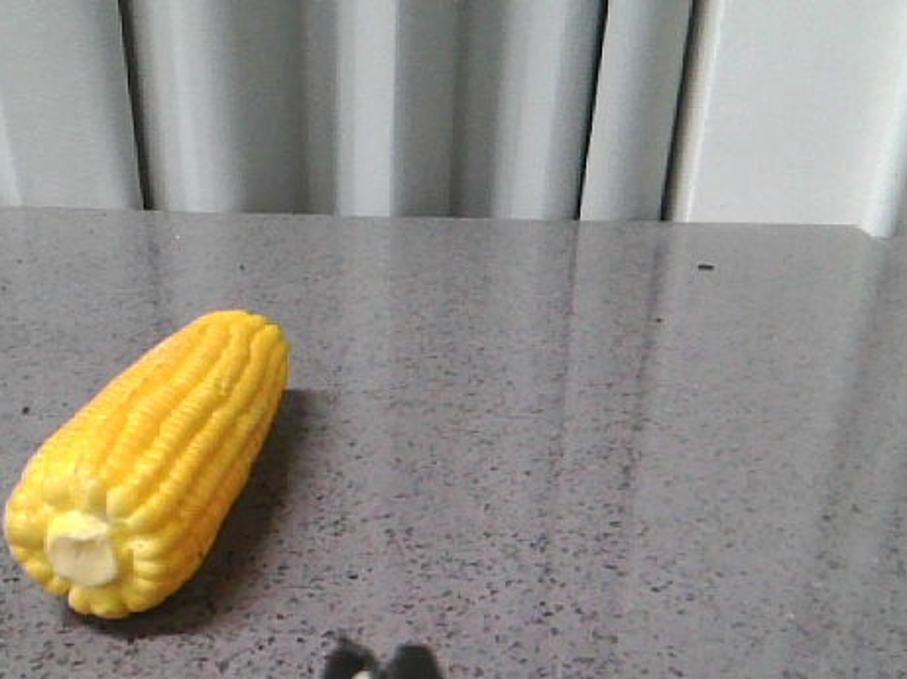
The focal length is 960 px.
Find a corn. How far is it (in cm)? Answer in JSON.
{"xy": [119, 506], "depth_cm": 23.1}
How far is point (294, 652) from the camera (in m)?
0.244
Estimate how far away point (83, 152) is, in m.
0.644
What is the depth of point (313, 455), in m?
0.341
